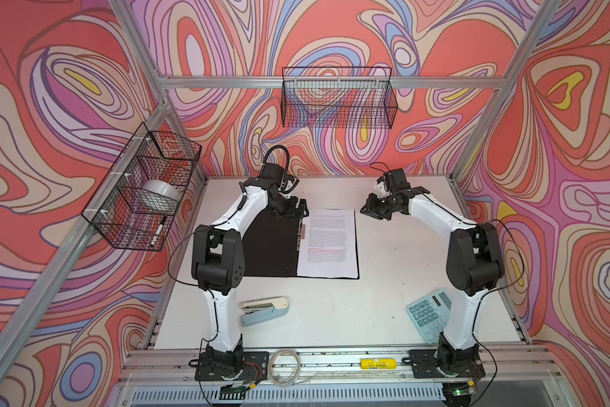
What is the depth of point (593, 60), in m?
0.65
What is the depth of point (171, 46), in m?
0.85
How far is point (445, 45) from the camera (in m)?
0.86
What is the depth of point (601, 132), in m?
0.63
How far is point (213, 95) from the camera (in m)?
0.98
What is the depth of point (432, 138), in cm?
113.6
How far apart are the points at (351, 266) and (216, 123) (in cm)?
76.9
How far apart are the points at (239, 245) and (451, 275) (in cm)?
45.6
